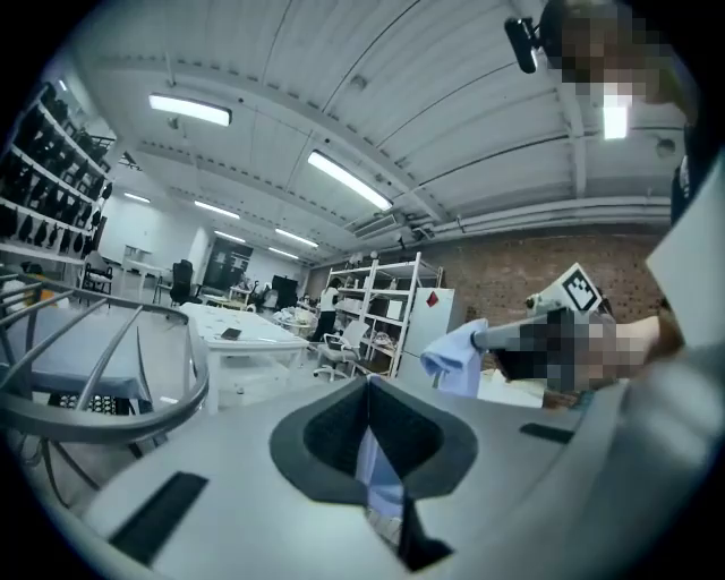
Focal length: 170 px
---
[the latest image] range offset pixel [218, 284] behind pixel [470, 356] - 14 feet
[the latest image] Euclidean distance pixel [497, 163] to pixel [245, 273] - 21 feet
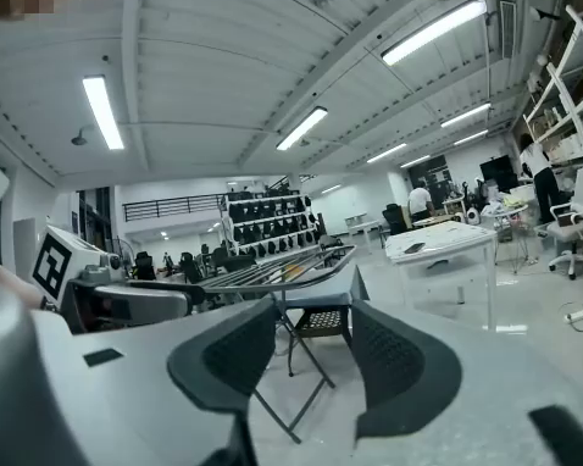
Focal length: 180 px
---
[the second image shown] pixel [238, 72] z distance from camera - 5 feet
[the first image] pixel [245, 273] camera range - 16 feet
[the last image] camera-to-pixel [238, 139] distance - 10 feet
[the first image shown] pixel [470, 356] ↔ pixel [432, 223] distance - 9 feet
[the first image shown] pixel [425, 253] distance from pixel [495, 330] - 10 feet
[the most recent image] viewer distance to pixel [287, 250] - 13 feet
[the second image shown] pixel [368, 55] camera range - 5 feet
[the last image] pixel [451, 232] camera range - 3 feet
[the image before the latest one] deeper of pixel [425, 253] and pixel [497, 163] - Pixel [425, 253]
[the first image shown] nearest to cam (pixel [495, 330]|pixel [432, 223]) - Pixel [495, 330]
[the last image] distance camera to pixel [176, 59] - 4 feet
